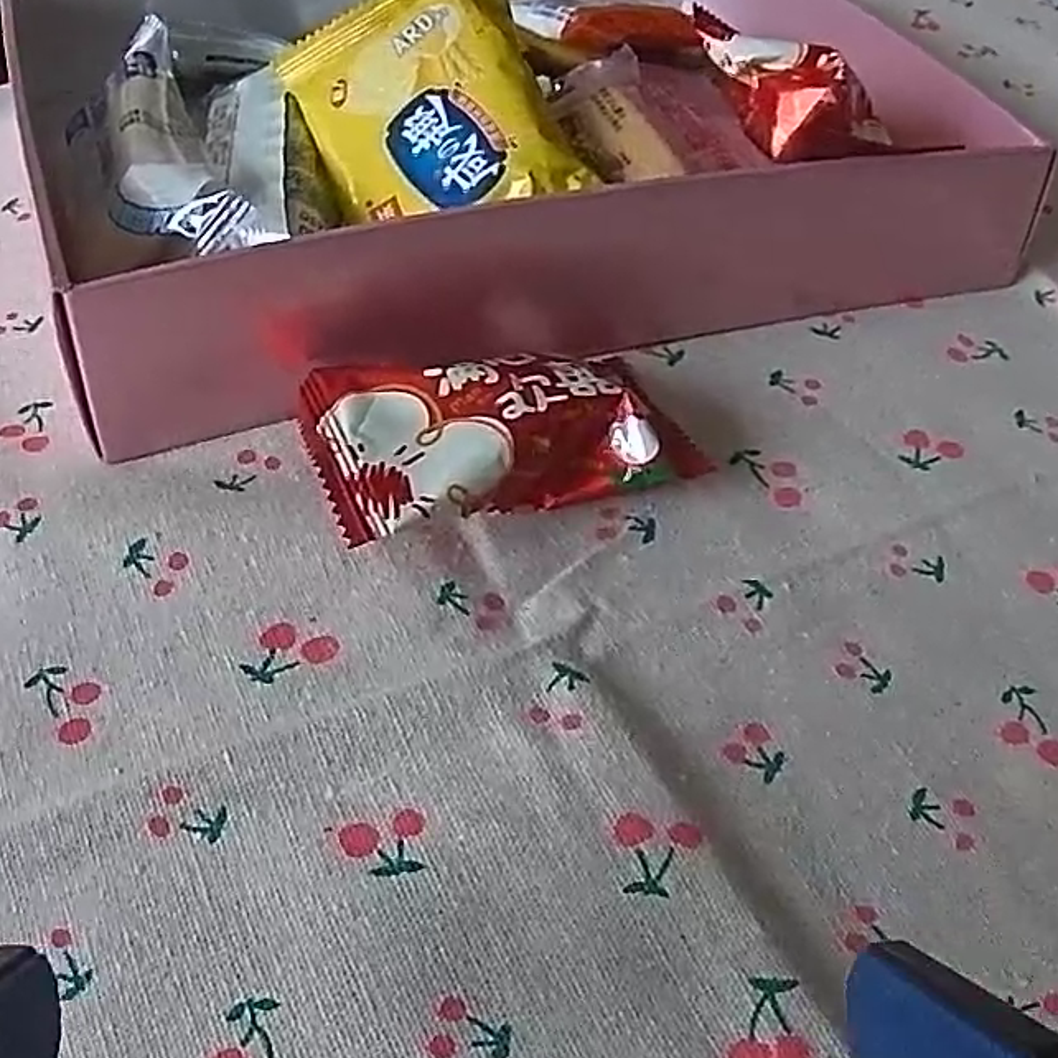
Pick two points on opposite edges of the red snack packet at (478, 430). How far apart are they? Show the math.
True size ≈ 6.7 cm
Edges: (311, 462), (645, 400)
Size in pixels = √((645 - 311)² + (462 - 400)²) = 340 px
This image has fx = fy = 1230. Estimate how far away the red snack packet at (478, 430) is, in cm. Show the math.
Distance = focal length × true size / size in pixels = 1230 × 6.7 / 340 = 24.2 cm
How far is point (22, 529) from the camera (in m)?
0.234
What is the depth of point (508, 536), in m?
0.239
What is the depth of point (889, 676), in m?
0.219
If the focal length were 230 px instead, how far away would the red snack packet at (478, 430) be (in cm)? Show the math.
Distance = focal length × true size / size in pixels = 230 × 6.7 / 340 = 4.5 cm
